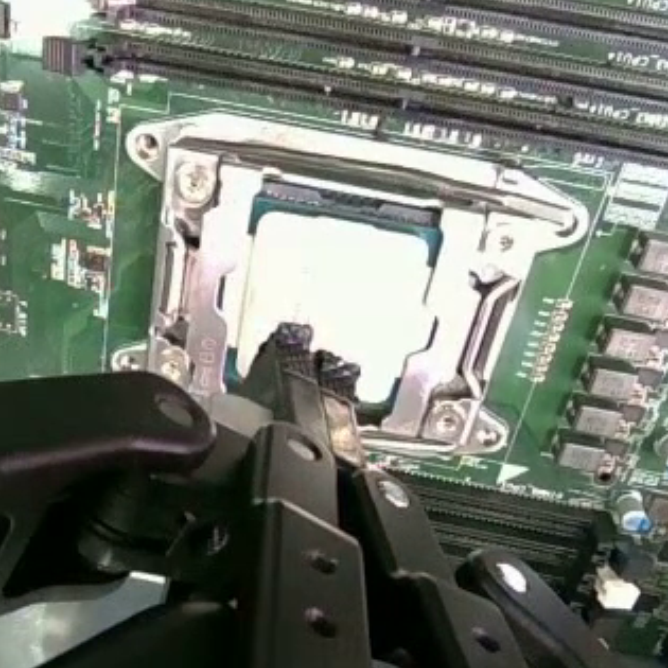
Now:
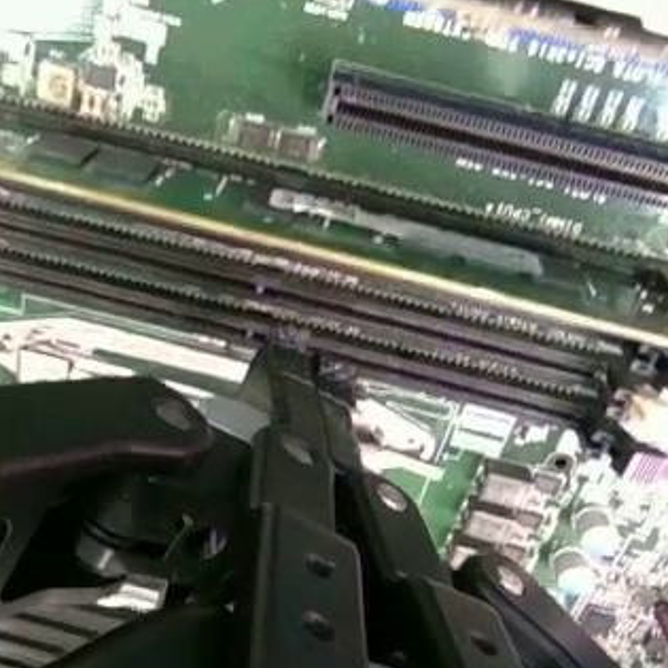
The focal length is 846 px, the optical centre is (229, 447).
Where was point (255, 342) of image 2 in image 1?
[408, 114]
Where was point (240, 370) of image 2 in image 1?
[391, 151]
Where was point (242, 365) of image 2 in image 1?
[392, 149]
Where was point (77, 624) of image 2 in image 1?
hidden
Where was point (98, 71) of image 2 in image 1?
out of view
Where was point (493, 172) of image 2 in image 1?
out of view
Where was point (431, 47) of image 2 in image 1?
out of view
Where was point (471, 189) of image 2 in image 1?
out of view
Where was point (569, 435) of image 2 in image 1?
out of view
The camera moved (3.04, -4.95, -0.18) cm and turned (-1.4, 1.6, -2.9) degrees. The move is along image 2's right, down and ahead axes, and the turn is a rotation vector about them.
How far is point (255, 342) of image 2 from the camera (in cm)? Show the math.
Match in image 1: (408, 114)
Lens distortion: small
With the camera's turn undone = (408, 114) rotated by (1.4, -1.6, 2.9) degrees = (402, 101)
Disparity in y = 101 - 342 = -241 px
Pixels from centre = 101 - 447 = -346 px
Depth = (focal length * move down - pixels from centre * move ahead) / disparity = (846 * (-4.95) - (-346) * (-0.18)) / (-241) = (-4187.7 - 62.28) / (-241) = -4249.98 / (-241) = 17.6 cm
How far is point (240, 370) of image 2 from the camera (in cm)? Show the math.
Match in image 1: (391, 151)
Lens distortion: small
With the camera's turn undone = (391, 151) rotated by (1.4, -1.6, 2.9) degrees = (383, 137)
Disparity in y = 137 - 370 = -233 px
Pixels from centre = 137 - 447 = -310 px
Depth = (focal length * move down - pixels from centre * move ahead) / disparity = (846 * (-4.95) - (-310) * (-0.18)) / (-233) = (-4187.7 - 55.8) / (-233) = -4243.5 / (-233) = 18.2 cm
